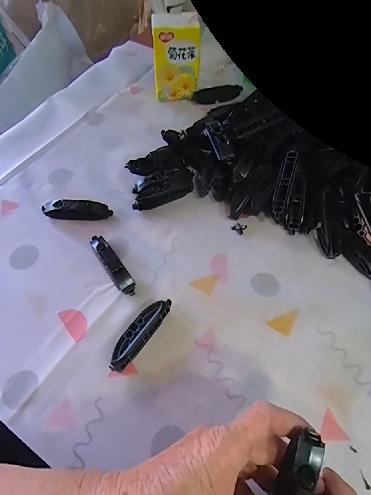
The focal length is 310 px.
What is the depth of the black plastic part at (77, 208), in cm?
36.9
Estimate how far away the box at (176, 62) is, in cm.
46.2
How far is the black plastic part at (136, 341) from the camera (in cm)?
29.9
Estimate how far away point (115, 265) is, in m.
0.327
